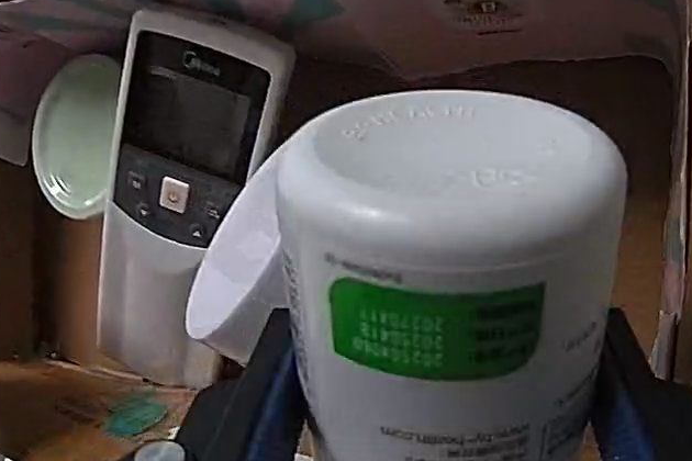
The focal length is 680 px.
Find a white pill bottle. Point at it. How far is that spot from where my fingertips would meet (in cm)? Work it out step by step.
Where the fingertips would meet: at (446, 345), depth: about 12.9 cm
White pill bottle: at (453, 341), depth: about 7.7 cm
Ahead = object depth - fingertip depth = 7.7 - 12.9 = -5.2 cm
Right of the fingertips: about 0.0 cm
Down from the fingertips: about -1.5 cm
Distance = sqrt(ahead^2 + right^2 + down^2) = sqrt((-5.2)^2 + 0.0^2 + (-1.5)^2) = 5.4 cm
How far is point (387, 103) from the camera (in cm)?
10.7
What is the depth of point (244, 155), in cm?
21.8
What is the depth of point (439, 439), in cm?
8.4
